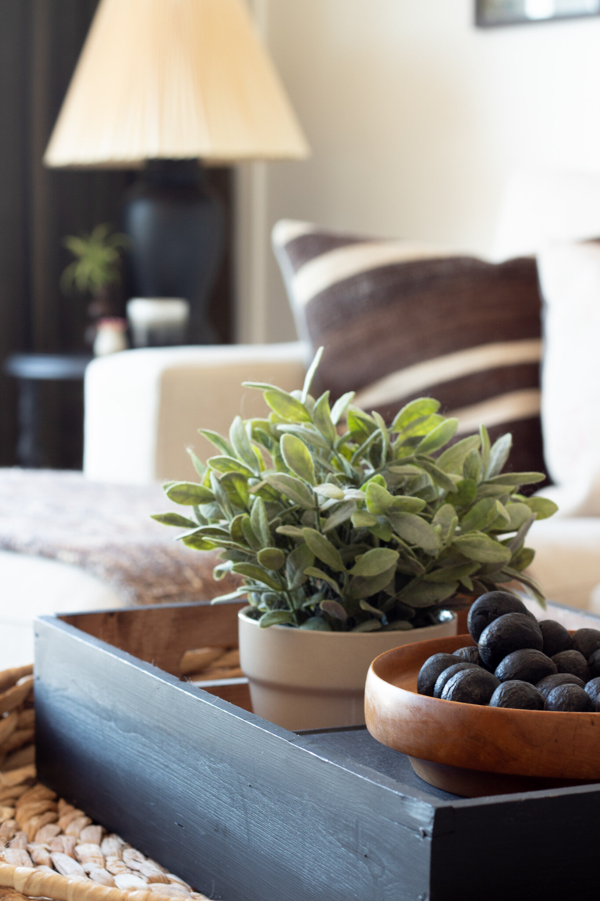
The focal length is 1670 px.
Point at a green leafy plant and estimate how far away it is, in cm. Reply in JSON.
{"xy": [359, 514], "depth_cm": 113.3}
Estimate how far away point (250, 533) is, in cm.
116.3
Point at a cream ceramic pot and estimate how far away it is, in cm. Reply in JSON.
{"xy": [315, 670], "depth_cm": 116.3}
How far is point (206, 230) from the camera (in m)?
2.894
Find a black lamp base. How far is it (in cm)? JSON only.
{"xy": [176, 237], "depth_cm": 286.5}
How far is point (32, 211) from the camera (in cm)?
311.6
